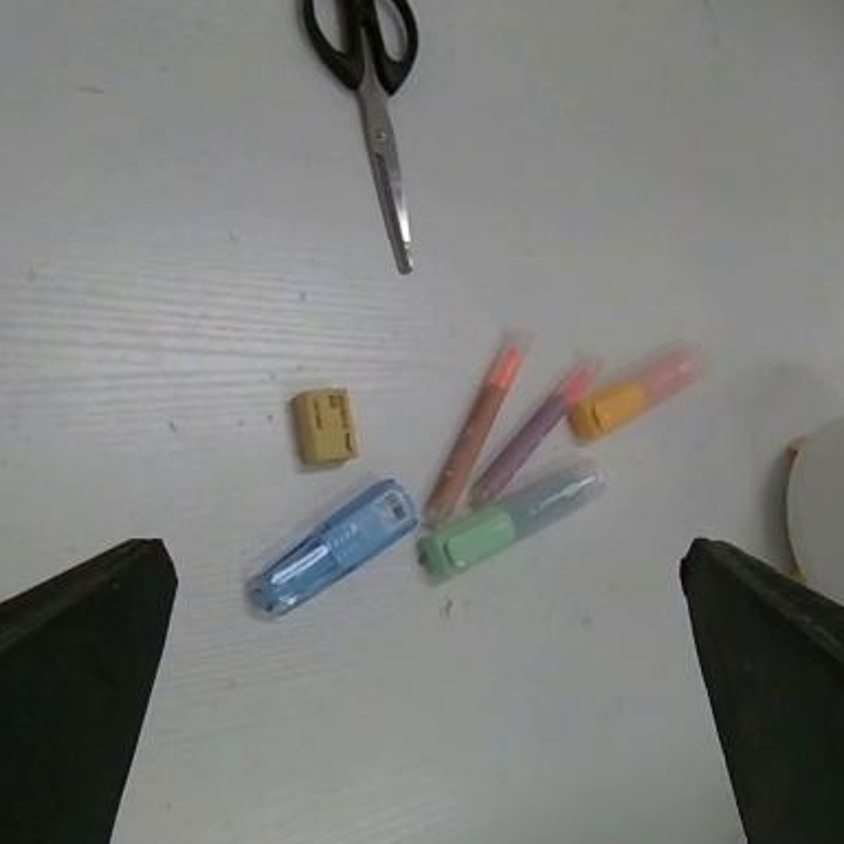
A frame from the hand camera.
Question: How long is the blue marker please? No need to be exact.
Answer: About 0.09 m, I think.

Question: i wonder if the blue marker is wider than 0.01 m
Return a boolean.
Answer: True

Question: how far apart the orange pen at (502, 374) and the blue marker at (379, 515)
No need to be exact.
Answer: It's about 0.11 m.

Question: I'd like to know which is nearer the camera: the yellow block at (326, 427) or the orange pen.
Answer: The closer one is the yellow block.

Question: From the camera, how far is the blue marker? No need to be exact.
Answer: The camera is 0.39 m from the blue marker.

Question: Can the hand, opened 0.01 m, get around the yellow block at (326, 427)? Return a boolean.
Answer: False

